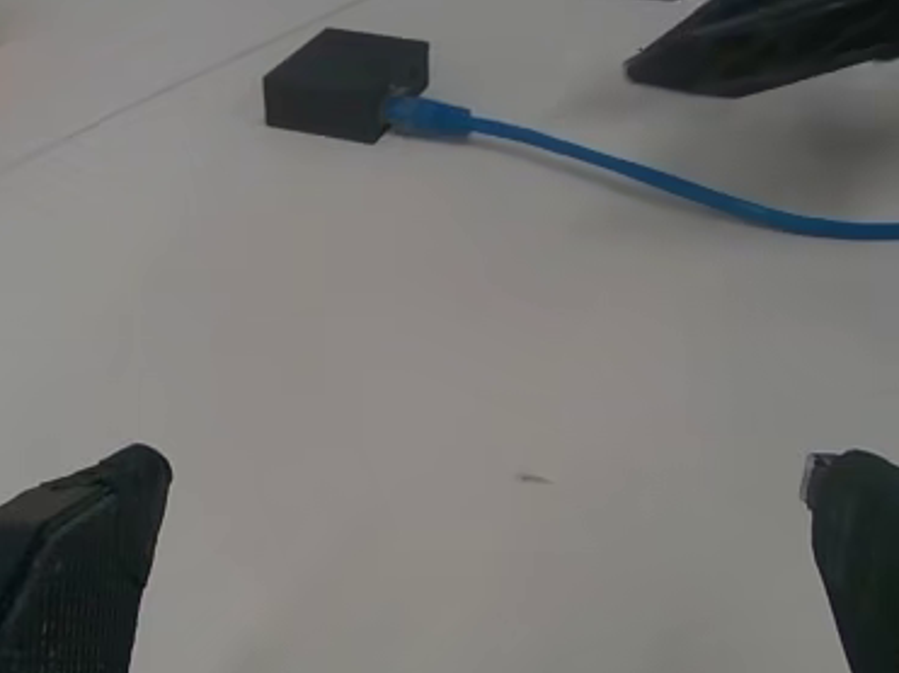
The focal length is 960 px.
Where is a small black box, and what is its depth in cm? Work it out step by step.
Pixel: (330, 85)
Endpoints: (270, 74), (409, 94)
Span in pixels = √((409 - 270)² + (94 - 74)²) = 140 px
Real span ≈ 5.1 cm
Distance = focal length · real span / span in pixels = 960 · 5.1 / 140 = 35.0 cm
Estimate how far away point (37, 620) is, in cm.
7.0
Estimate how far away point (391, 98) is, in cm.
33.6
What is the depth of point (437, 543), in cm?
19.9
